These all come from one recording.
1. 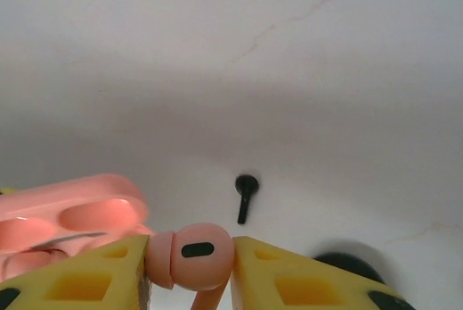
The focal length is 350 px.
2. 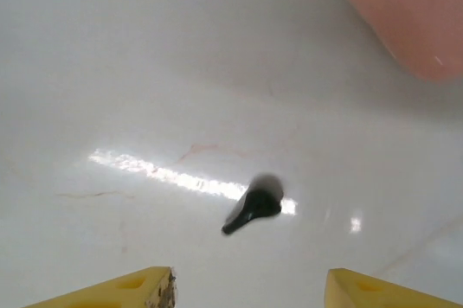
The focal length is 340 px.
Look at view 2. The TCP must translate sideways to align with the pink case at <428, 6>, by 52 mm to the right.
